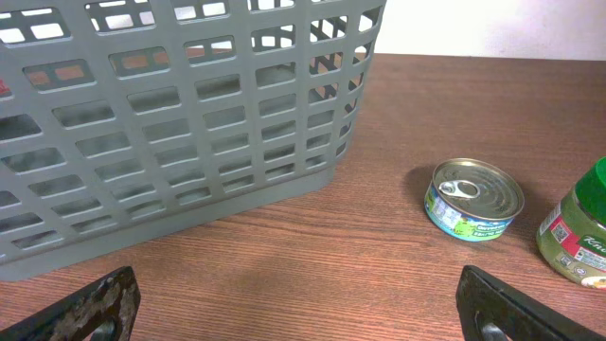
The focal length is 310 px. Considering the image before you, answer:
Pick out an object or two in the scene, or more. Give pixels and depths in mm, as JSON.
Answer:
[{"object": "green-lidded jar", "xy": [579, 232], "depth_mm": 219}, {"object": "round tin can", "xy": [473, 198], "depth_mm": 264}]

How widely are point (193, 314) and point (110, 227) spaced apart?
96 mm

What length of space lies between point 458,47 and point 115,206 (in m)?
0.590

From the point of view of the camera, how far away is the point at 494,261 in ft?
0.834

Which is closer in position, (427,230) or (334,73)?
(334,73)

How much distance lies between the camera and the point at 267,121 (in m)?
0.219

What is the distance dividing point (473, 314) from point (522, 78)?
55.1 cm

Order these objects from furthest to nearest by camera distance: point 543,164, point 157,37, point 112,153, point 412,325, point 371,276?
point 543,164
point 371,276
point 412,325
point 112,153
point 157,37

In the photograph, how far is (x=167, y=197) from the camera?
0.240m

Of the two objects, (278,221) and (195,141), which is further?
(278,221)

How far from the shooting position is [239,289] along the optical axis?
0.242 m

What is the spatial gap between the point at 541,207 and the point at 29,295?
17.93 inches

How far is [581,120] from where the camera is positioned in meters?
0.401

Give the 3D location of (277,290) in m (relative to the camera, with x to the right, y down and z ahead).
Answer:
(-0.018, 0.095, 0.240)

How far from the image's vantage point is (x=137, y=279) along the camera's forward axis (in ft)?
0.285

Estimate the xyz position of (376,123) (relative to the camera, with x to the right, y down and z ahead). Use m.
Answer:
(0.100, -0.060, 0.405)

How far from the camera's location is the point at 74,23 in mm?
132

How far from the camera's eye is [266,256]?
26.4 cm
